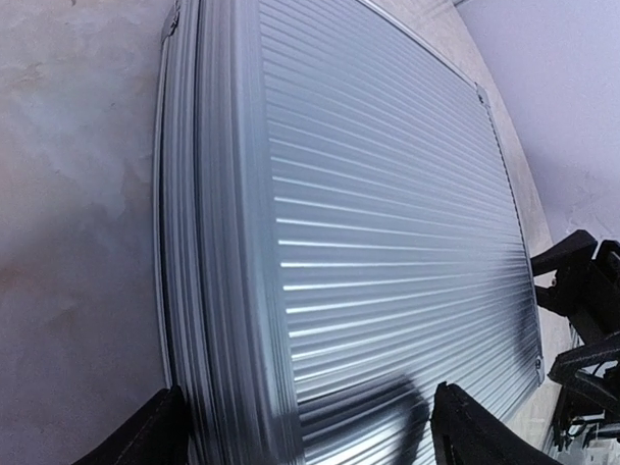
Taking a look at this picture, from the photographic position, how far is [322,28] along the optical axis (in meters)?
0.12

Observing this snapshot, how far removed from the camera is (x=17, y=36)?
91 mm

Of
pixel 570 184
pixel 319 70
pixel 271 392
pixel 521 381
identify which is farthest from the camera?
pixel 570 184

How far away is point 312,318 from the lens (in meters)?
0.09

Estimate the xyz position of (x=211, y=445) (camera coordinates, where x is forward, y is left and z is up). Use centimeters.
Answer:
(7.8, 2.5, -5.3)

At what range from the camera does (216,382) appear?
3.00 inches

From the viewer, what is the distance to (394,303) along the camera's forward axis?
0.351 feet

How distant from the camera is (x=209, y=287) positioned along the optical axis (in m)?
0.08

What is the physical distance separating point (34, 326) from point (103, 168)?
0.06m

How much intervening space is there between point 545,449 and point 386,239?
19.11 inches

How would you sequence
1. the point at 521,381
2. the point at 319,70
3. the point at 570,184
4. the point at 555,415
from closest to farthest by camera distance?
1. the point at 319,70
2. the point at 521,381
3. the point at 555,415
4. the point at 570,184

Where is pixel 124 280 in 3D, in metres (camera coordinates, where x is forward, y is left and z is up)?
(0.107, 0.061, -0.016)

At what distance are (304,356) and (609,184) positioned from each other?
70.4 cm

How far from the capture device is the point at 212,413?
7.7 cm

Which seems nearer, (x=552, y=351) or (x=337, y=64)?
(x=337, y=64)

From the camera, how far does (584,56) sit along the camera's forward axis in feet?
1.56

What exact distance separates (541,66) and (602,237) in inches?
13.61

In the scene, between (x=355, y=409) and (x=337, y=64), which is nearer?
(x=355, y=409)

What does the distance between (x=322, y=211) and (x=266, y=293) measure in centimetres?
3.4

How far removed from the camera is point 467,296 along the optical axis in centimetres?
13.8

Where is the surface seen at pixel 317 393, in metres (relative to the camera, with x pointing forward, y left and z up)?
(0.081, -0.002, -0.039)

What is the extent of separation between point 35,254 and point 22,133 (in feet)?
0.14

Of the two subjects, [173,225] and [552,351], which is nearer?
[173,225]
